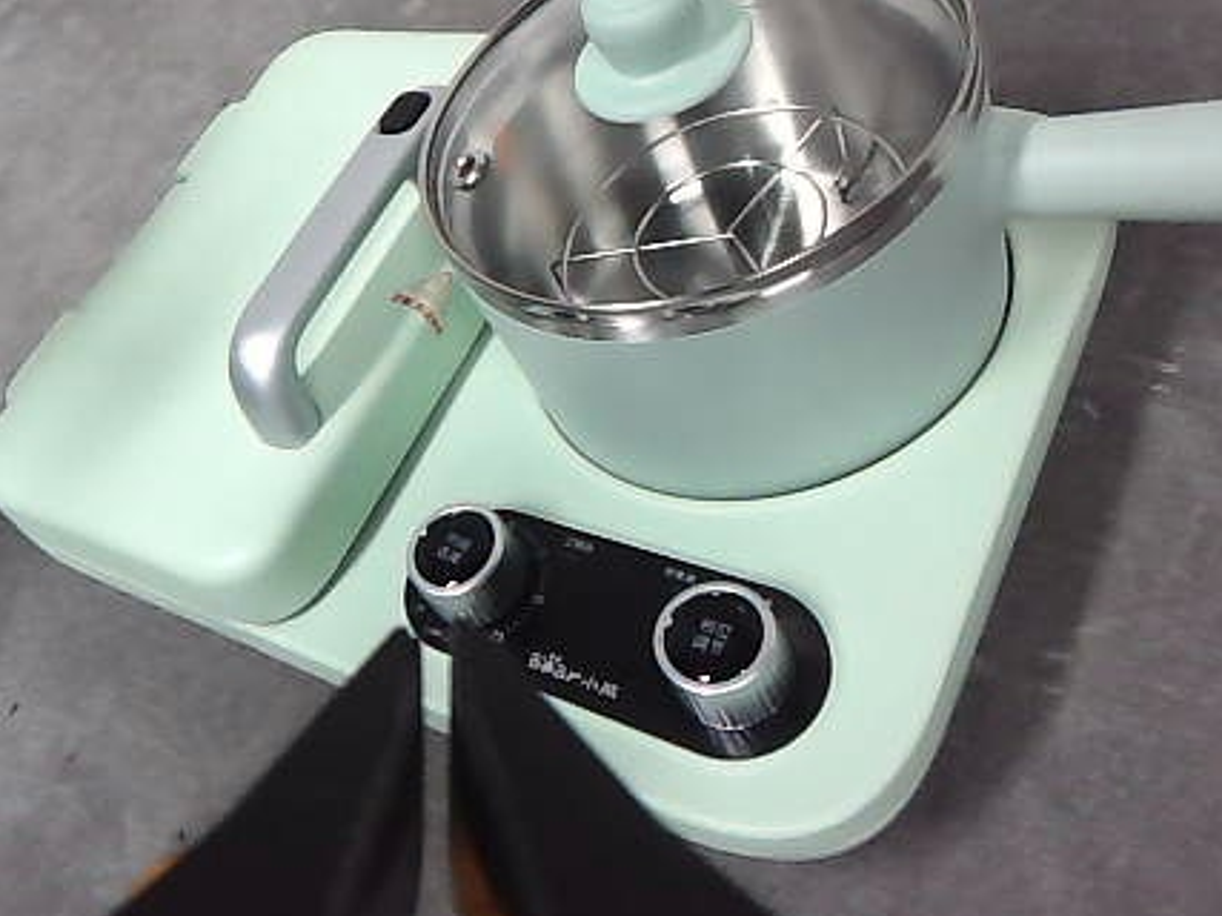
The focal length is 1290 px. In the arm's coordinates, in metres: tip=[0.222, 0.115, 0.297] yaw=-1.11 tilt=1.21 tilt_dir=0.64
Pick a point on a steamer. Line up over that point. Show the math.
Steamer: pixel (779, 407)
Going straight down, the gripper lands: below the image
Gap right in the image ≈ 0.023 m
Gap up in the image ≈ 0.170 m
Image right, in the arm's axes = (cos(yaw), sin(yaw)) = (cos(-1.11), sin(-1.11)) = (0.445, -0.896)
Image up, in the arm's axes = (-sin(yaw), cos(yaw)) = (0.896, 0.445)
Move = gap right · image right + gap up · image up = 0.023 · (0.445, -0.896) + 0.170 · (0.896, 0.445) = (0.163, 0.055) m
Target = tip + move = (0.222, 0.115) + (0.163, 0.055) = (0.385, 0.170) m
Distance to move = √(0.163² + 0.055²) = 0.172 m
Lined up to begin with (within 0.02 m)? 0.172 ≥ 0.02, so no
